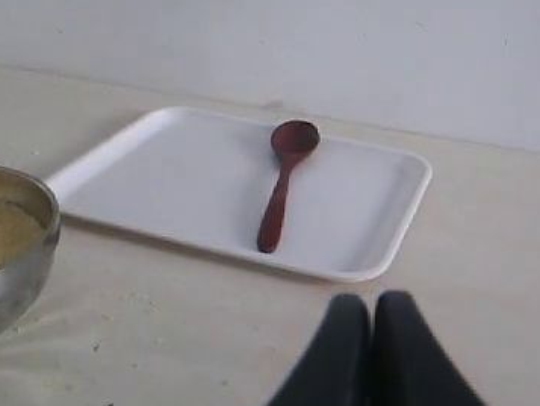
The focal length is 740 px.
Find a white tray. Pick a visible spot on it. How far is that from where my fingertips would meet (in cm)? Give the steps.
Where the fingertips would meet: at (373, 345), depth ≈ 12.0 cm
White tray: at (186, 178), depth ≈ 59.4 cm
Forward = object depth − fingertip depth = 59.4 − 12.0 = 47.4 cm
Right of the fingertips ≈ -15.1 cm
Down from the fingertips ≈ -0.7 cm
Distance = √(forward² + right² + down²) = √(47.4² + (-15.1)² + (-0.7)²) = 49.8 cm
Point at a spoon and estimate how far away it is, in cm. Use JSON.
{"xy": [294, 137], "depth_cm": 65.0}
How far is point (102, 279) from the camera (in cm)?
47.1
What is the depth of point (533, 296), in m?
0.498
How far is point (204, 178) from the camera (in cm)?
59.6
